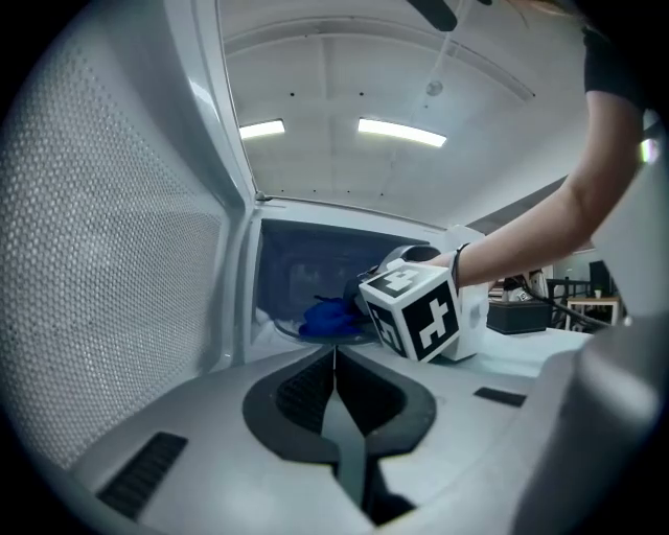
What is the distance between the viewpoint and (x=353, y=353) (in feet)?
0.305

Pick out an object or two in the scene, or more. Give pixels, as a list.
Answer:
- cloth (330, 319)

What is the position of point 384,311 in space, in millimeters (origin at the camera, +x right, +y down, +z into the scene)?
(40, 35, 122)

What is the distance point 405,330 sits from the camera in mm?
107

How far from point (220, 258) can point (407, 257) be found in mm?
214

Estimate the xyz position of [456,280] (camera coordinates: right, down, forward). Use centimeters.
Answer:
(13.0, 1.4, 14.4)

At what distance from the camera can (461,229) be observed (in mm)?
242

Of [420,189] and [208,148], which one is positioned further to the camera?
[420,189]

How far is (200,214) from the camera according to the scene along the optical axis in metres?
0.089

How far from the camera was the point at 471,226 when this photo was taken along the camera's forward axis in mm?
2773

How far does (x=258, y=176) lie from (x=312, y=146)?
1992 millimetres

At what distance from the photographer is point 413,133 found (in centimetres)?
160.4

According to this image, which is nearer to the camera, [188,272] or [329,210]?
[188,272]

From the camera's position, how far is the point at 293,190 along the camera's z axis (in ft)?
15.958

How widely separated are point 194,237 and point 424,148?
13.458 ft

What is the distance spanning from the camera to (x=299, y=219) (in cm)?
21.1

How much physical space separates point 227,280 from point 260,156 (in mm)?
4482

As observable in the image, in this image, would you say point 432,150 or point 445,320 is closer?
point 445,320
